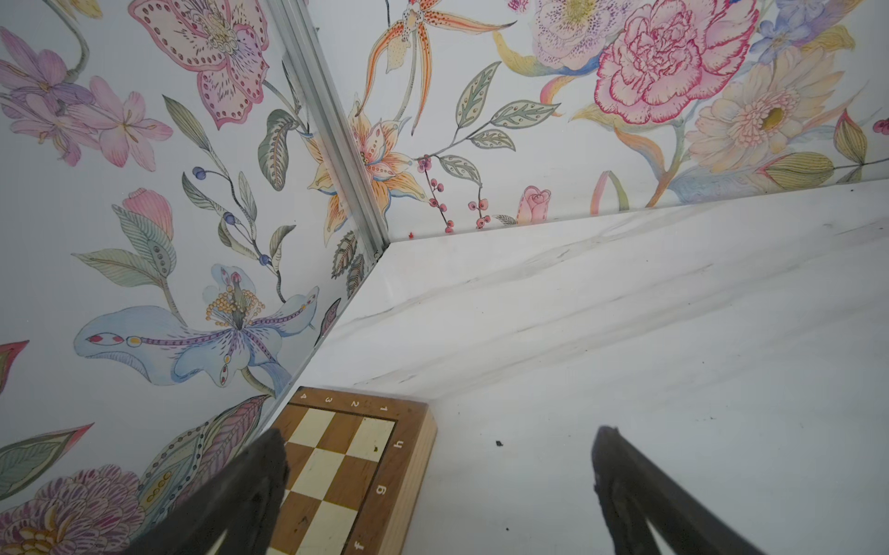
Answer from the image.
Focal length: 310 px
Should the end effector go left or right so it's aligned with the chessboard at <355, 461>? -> Left!
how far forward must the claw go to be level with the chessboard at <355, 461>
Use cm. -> Still 6.3 cm.
